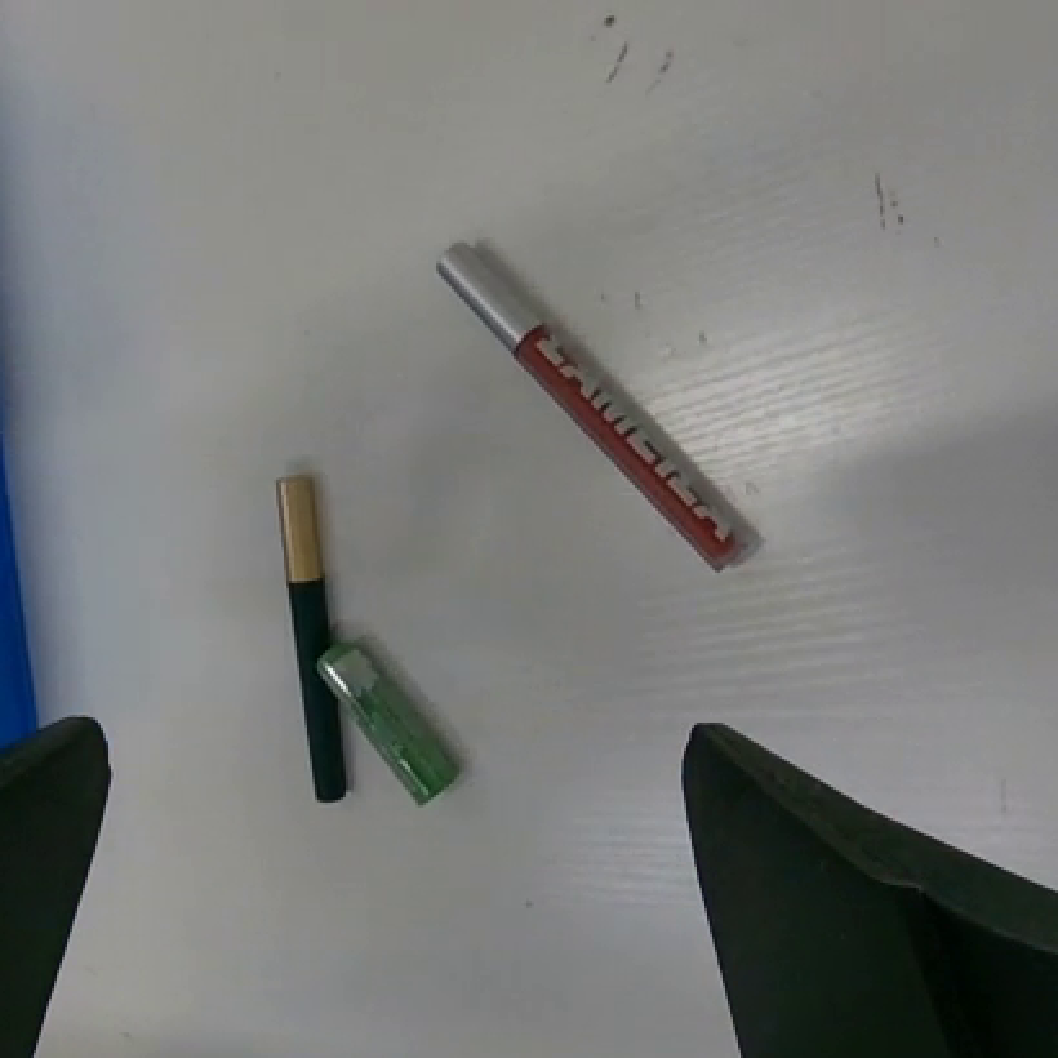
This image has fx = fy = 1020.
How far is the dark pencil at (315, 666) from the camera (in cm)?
40.9
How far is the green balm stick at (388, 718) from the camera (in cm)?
38.5
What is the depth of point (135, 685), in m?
0.48
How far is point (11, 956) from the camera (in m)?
0.12
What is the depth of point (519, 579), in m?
0.35
